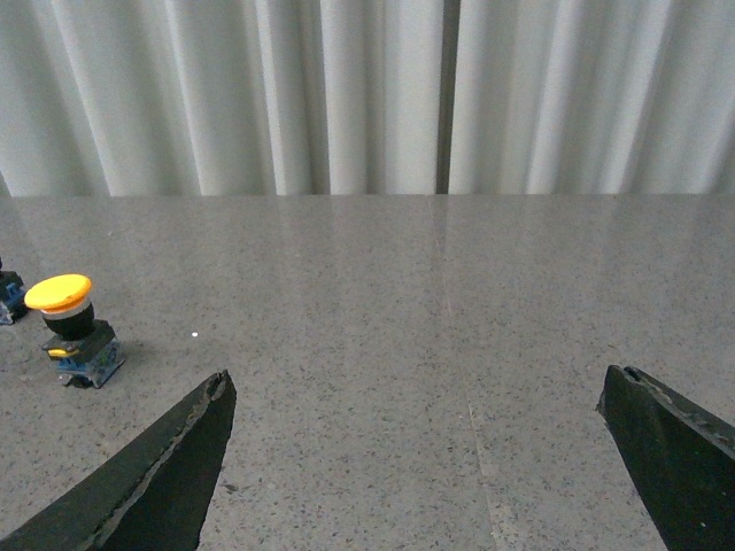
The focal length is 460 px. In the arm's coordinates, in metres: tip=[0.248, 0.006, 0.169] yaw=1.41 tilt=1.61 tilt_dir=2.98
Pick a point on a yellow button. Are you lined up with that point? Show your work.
Yellow button: pixel (60, 293)
Where the gripper would land if lowered vertically: below the image
Offset right in the image ≈ -0.215 m
Offset up in the image ≈ 0.183 m
Image right, in the arm's axes = (cos(yaw), sin(yaw)) = (cos(1.41), sin(1.41)) = (0.160, 0.987)
Image up, in the arm's axes = (-sin(yaw), cos(yaw)) = (-0.987, 0.160)
Move = offset right × image right + offset up × image up = -0.215 × (0.160, 0.987) + 0.183 × (-0.987, 0.160) = (-0.215, -0.183) m
Goal = tip + move = (0.248, 0.006) + (-0.215, -0.183) = (0.033, -0.177) m
Distance to move = √((-0.215)² + (-0.183)²) = 0.282 m
Lined up (within 0.02 m)? 0.282 ≥ 0.02, so no
